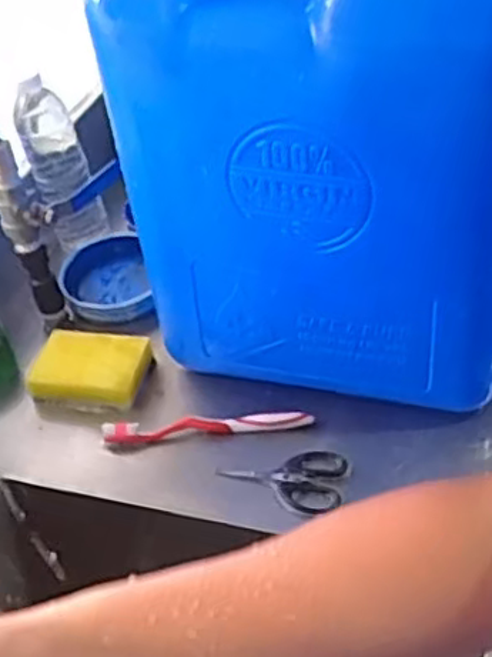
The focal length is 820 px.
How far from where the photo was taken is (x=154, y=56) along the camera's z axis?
0.551m

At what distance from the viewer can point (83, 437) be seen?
29.92 inches

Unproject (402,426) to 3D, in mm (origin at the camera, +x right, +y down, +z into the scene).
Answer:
(137, 85, 704)

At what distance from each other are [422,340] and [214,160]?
0.215 metres

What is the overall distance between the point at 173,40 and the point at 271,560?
1.137ft

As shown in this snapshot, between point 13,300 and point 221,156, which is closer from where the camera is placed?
point 221,156

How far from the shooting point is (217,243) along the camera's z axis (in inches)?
25.28

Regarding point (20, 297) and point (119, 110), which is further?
point (20, 297)

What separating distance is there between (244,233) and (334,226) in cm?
7.3

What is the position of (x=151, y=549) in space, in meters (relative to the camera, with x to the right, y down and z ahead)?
(-0.077, 0.180, 0.675)

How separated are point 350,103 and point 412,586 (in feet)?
1.000

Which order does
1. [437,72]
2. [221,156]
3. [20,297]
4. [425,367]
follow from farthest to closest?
[20,297] → [425,367] → [221,156] → [437,72]

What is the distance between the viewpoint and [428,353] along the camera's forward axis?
0.645 m

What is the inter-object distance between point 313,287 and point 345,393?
0.411 feet

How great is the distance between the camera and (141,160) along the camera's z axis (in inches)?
24.25

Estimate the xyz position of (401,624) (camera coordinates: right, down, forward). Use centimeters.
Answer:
(7.0, 13.4, 36.6)

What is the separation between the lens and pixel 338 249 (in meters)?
0.603

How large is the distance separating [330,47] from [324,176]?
0.087m

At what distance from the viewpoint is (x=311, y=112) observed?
0.534m

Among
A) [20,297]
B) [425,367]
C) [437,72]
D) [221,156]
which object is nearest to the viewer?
[437,72]

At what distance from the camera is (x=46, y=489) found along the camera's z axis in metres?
0.714

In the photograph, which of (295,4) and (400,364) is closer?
(295,4)

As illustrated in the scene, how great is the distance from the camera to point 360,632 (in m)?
0.367
